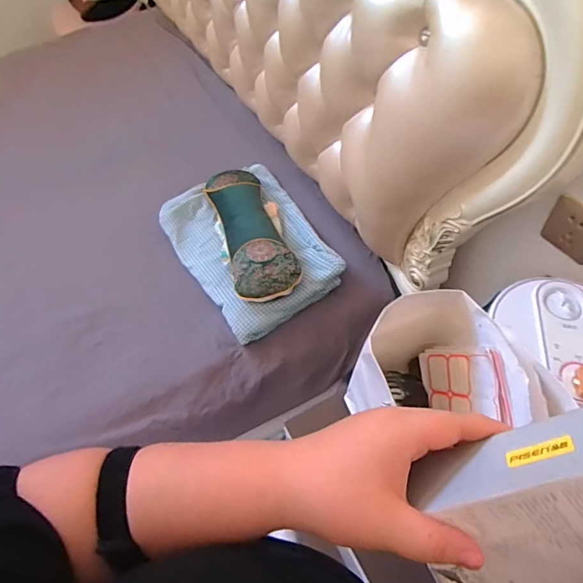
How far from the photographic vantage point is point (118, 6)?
6.598ft

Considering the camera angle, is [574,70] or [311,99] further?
[311,99]

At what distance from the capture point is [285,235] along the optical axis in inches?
40.22

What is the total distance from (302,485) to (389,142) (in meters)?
0.605

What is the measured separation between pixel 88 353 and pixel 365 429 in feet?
2.870

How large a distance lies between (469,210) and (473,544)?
1.815 feet

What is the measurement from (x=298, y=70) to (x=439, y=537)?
0.933 meters

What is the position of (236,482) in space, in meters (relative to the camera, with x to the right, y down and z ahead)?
(-0.031, 0.110, 0.250)

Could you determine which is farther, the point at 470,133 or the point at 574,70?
the point at 470,133

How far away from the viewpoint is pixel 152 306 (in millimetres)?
1011

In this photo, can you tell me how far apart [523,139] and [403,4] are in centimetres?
25.6

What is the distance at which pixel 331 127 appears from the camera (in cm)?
90.3

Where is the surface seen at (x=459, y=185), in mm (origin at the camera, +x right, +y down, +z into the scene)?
(266, -168, 676)

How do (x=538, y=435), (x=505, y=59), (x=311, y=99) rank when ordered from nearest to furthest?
(x=538, y=435), (x=505, y=59), (x=311, y=99)

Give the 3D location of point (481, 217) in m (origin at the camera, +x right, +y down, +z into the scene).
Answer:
(0.297, -0.116, 0.667)

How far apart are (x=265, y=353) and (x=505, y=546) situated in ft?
2.332

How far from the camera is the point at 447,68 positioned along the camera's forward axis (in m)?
0.568

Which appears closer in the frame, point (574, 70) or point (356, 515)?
point (356, 515)

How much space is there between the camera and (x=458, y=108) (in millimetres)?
589

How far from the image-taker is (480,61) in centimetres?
54.0

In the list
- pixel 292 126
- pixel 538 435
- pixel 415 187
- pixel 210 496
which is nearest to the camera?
pixel 538 435

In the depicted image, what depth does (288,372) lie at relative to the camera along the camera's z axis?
0.966m

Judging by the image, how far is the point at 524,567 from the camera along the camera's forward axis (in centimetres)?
23.6
